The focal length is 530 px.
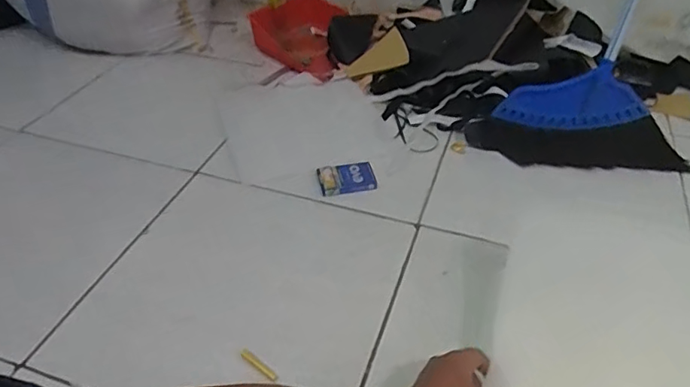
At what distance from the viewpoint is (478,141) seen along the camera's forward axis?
97.1cm

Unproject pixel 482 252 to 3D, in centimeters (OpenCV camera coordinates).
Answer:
(19.8, 8.5, 76.8)

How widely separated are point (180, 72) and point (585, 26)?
2.880 feet

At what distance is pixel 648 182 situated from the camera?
0.862 metres

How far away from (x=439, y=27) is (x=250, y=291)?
78.6 centimetres

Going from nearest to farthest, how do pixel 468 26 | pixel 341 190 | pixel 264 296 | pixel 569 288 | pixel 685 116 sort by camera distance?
pixel 569 288, pixel 264 296, pixel 341 190, pixel 685 116, pixel 468 26

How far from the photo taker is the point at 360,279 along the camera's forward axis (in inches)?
29.66

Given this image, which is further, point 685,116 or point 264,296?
point 685,116

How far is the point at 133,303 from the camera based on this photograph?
749mm

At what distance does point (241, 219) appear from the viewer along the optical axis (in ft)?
2.841

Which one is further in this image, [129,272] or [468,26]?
[468,26]

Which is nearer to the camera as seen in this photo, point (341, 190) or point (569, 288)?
point (569, 288)

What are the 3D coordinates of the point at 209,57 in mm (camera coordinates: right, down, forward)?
(-324, -326, 1264)

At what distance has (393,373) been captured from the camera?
25.81 inches

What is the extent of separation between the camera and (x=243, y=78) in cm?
122.0

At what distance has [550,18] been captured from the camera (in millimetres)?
1126

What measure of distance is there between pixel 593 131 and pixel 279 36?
76.4 cm

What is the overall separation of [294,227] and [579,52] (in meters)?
0.713

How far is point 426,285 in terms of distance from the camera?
0.737m

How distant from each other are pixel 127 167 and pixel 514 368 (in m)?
0.723

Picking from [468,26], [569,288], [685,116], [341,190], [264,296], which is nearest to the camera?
[569,288]

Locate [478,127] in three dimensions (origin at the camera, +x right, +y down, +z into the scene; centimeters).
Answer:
(24.6, -12.2, 97.1)

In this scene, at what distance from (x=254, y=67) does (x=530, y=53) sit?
0.604 metres
